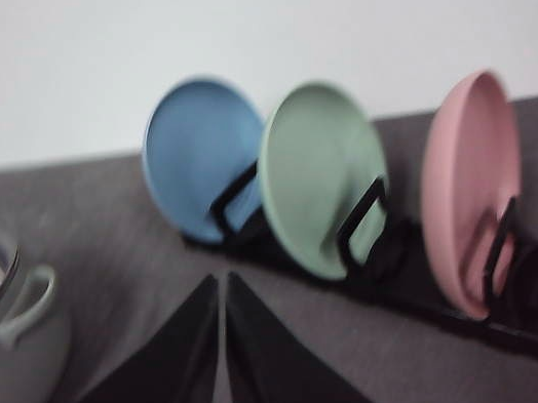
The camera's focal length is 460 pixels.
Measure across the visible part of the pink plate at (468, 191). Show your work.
Real size ≈ 18.0 cm
Edge pixels: (470, 75), (470, 316)
Size in the image = 316 - 75 = 241 px
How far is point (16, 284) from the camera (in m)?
0.410
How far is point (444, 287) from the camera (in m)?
0.347
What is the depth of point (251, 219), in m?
0.570
